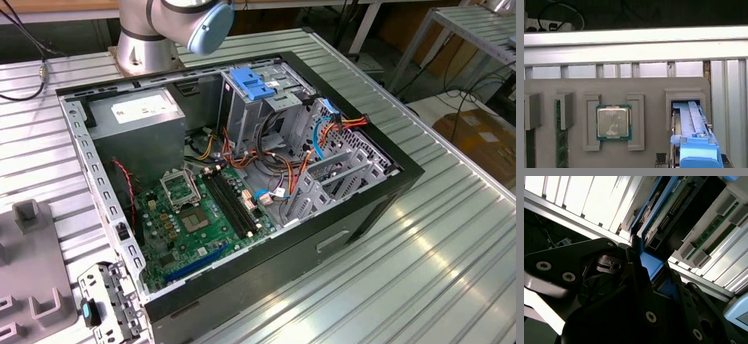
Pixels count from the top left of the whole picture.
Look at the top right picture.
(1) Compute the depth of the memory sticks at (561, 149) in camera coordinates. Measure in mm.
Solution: About 281 mm.
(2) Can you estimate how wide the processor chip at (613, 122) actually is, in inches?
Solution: Close to 1.5 in.
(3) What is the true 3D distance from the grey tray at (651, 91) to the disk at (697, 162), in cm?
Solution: 17.7 cm or so.
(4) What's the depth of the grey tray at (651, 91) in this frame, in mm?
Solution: Around 299 mm.
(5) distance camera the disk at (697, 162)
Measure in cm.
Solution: Roughly 12.7 cm from the viewpoint.
